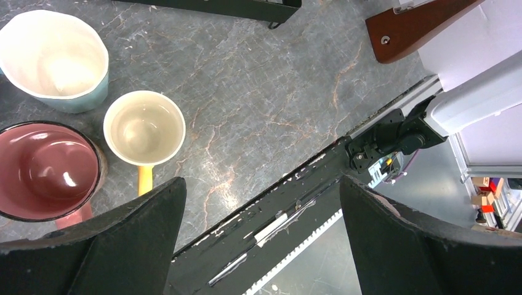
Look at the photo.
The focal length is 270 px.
Should you shift left or right to be lined up with the glossy yellow ceramic mug?
(A) right (B) left
-> (B)
tool tip to the light blue cup, distance please
(A) 42.9 centimeters (B) 30.2 centimeters (C) 61.0 centimeters
-> (B)
How far must I push the gripper forward so the fingertips line up with the glossy yellow ceramic mug?
(A) 9.0 centimeters (B) 12.8 centimeters (C) 18.2 centimeters
-> (C)
